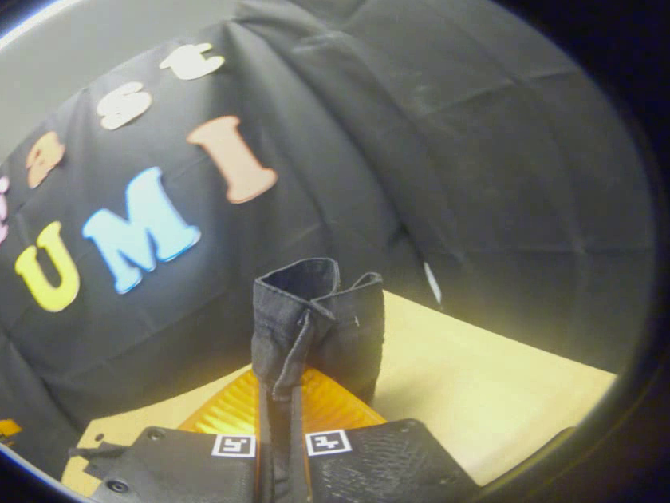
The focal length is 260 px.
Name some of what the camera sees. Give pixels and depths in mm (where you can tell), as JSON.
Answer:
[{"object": "jeans", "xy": [315, 319]}, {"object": "table", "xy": [483, 375]}, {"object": "booth wall", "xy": [483, 160], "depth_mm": 430}]

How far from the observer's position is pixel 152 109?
50.9 centimetres

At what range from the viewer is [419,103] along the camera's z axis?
0.446 metres

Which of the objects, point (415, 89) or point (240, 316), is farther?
point (240, 316)

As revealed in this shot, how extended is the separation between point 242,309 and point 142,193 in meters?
0.463

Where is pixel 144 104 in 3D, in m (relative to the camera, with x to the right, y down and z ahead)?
(-0.538, -0.525, 0.492)

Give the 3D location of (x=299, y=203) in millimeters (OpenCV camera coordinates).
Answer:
(-97, -153, 708)

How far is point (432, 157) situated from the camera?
520 mm

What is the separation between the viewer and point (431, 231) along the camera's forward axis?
2.154ft

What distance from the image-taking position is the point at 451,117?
1.383 ft

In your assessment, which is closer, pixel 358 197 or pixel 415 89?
pixel 415 89

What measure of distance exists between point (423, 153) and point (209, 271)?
625 mm

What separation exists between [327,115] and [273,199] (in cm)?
32.8

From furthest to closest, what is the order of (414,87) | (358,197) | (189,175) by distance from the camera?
(358,197) → (189,175) → (414,87)

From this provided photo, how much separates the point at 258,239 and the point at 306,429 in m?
0.637

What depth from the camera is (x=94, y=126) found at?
429mm

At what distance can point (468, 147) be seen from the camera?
439mm

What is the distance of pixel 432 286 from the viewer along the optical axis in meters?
0.812
